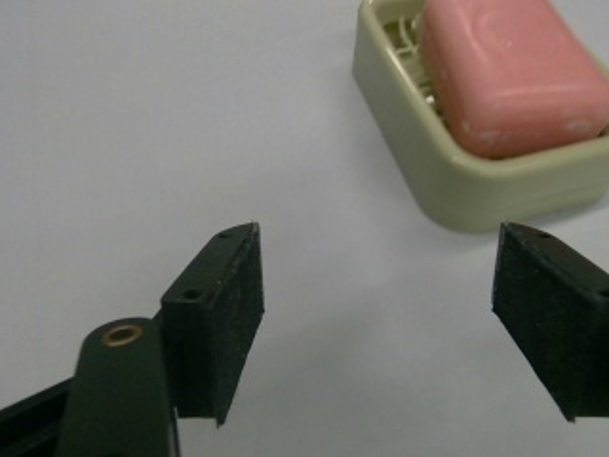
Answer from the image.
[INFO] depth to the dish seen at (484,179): 13.3 cm
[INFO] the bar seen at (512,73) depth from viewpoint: 13.6 cm
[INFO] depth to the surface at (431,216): 15.8 cm
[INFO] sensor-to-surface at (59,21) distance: 25.6 cm
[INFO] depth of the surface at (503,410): 12.1 cm
